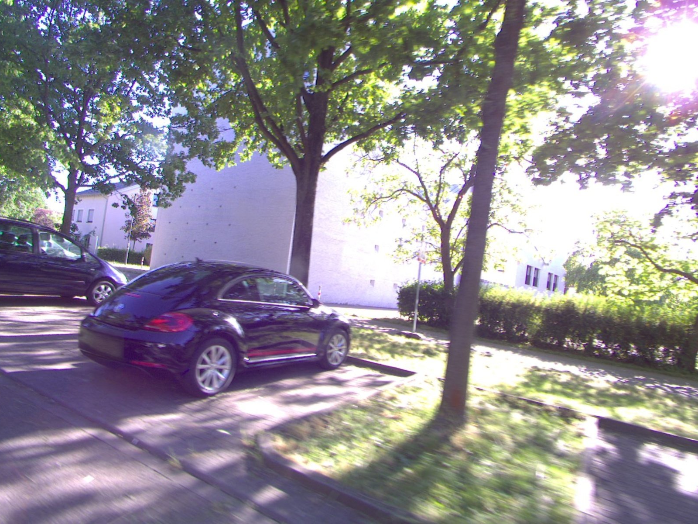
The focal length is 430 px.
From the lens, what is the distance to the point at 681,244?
1408cm

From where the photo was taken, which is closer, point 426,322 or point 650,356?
point 650,356

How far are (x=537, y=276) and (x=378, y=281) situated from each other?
3208cm

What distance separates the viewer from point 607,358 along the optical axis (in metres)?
14.1

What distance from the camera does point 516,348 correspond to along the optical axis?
13958 millimetres

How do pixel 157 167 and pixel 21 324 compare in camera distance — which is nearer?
pixel 21 324

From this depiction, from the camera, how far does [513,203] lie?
53.5ft

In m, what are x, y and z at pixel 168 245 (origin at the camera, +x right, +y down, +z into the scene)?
(-13.19, -1.15, 31.38)

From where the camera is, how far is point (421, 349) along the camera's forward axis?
10.2 meters

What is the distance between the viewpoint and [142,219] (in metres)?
44.7

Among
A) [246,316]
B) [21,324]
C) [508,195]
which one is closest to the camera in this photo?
[246,316]

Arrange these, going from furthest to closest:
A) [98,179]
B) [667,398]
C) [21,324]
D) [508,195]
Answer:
[98,179] → [508,195] → [667,398] → [21,324]

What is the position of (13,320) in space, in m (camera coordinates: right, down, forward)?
(-5.88, 0.99, 7.47)

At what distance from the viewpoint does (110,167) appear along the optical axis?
20877mm

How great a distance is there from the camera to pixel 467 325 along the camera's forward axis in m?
4.25

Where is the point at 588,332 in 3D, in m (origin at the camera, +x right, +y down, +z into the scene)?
(8.07, 2.29, 14.53)

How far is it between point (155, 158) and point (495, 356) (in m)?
16.2

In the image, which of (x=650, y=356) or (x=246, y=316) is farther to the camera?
(x=650, y=356)

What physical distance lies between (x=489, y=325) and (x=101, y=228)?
45.1m

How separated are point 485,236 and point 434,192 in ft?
53.6

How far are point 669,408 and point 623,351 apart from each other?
7878mm

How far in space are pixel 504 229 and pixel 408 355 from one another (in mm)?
10107

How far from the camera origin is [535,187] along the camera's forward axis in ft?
21.2
